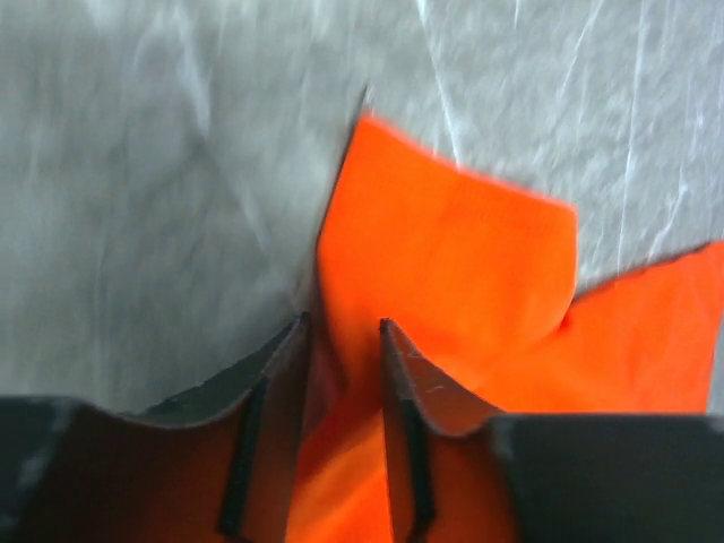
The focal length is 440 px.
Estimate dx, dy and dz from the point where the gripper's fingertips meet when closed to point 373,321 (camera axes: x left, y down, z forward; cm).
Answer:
(-1.1, 0.0, 1.6)

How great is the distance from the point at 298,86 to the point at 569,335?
20.3 centimetres

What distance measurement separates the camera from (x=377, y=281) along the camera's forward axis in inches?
6.53

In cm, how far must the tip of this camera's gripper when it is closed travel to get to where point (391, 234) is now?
4.2

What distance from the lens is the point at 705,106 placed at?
0.398m

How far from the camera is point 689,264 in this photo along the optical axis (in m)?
0.402

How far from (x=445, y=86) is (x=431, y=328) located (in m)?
0.101

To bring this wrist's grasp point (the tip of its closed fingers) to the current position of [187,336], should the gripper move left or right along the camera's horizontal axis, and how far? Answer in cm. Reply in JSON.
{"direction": "left", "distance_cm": 4.5}

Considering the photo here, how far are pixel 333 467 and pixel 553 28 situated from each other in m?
0.237

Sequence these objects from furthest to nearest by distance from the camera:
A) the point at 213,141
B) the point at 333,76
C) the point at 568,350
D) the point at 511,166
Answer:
1. the point at 568,350
2. the point at 511,166
3. the point at 333,76
4. the point at 213,141

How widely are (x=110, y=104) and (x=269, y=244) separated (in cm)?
5.7

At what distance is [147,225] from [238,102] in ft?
0.146

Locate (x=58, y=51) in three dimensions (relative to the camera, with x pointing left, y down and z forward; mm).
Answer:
(70, -52, 102)

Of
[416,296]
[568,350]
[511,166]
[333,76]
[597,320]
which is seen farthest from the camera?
[597,320]

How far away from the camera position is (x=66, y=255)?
10.7cm

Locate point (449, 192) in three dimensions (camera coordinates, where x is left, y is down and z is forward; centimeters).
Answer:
(-3.7, -3.4, 18.3)

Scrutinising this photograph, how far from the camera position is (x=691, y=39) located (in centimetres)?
35.5

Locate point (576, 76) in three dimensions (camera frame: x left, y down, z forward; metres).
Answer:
(-0.123, -0.113, 0.249)

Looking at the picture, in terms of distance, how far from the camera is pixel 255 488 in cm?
7.5

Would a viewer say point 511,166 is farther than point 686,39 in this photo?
No

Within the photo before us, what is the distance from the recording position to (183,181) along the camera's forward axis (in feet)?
0.403

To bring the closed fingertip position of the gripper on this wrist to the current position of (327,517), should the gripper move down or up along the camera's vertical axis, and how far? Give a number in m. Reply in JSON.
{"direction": "down", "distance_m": 0.069}

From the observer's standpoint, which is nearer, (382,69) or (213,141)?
(213,141)

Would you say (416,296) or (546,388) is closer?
(416,296)

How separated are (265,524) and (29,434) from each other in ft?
0.208

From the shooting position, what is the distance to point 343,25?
0.488 feet

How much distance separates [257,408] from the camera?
0.079m
